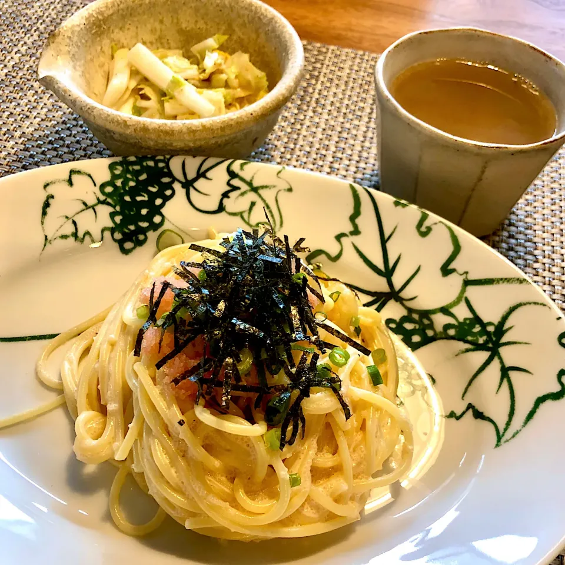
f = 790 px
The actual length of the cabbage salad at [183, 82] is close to 7.7 centimeters.
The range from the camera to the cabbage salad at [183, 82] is 37.6 centimeters.
